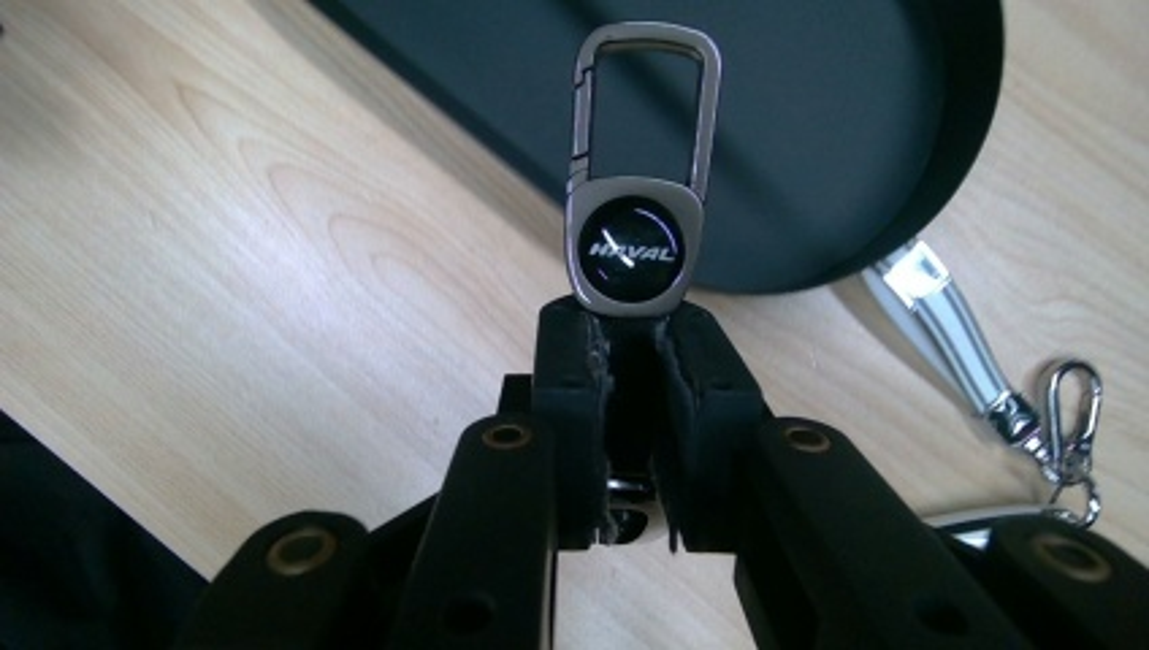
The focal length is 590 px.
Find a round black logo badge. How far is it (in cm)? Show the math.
Position in the image: (632, 236)
Edges: (578, 250), (681, 250)
Apparent size = 681 - 578 = 103 px
Physical size ≈ 1.6 cm
Depth = focal length · physical size / apparent size = 590 · 1.6 / 103 = 9.2 cm
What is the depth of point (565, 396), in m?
0.077
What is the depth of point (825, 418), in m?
0.219
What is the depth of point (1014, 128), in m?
0.215
